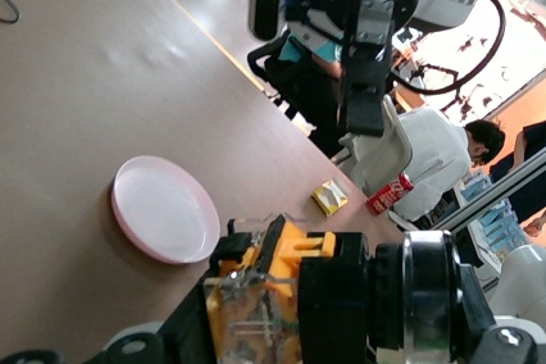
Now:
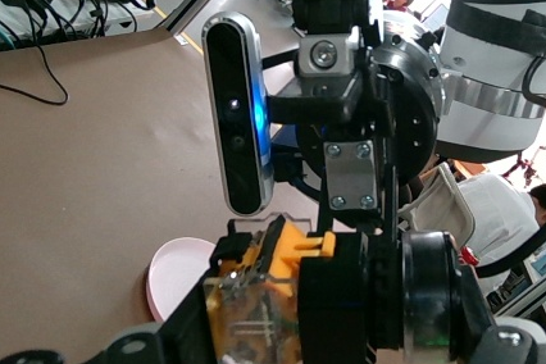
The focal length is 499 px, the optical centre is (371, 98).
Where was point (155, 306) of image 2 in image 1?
[122, 219]
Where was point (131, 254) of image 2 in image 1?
[95, 169]
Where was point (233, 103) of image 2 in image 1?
moved
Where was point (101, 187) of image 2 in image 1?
[61, 106]
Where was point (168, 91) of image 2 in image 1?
[119, 13]
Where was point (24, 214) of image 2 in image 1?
out of view
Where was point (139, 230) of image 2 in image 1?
[100, 147]
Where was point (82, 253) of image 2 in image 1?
[49, 167]
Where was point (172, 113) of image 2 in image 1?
[124, 36]
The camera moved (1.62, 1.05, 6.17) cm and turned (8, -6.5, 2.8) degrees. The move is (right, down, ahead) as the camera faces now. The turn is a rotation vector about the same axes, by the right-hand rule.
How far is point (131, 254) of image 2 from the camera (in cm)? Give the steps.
In image 1: (95, 169)
Lens distortion: small
Without the rotation = (95, 169) rotated by (-8, 6.5, -2.8) degrees = (163, 248)
Disparity in x = 163 - 131 = 32 px
Pixels from centre = 163 - 371 = -208 px
Depth = (focal length * move right - pixels from centre * move ahead) / disparity = (499 * 1.62 - (-208) * 6.17) / 32 = (808.38 - (-1283.36)) / 32 = 2091.74 / 32 = 65.4 cm
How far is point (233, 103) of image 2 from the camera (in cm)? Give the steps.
In image 1: it moved, so can't triangulate
Depth ~ 20.3 cm
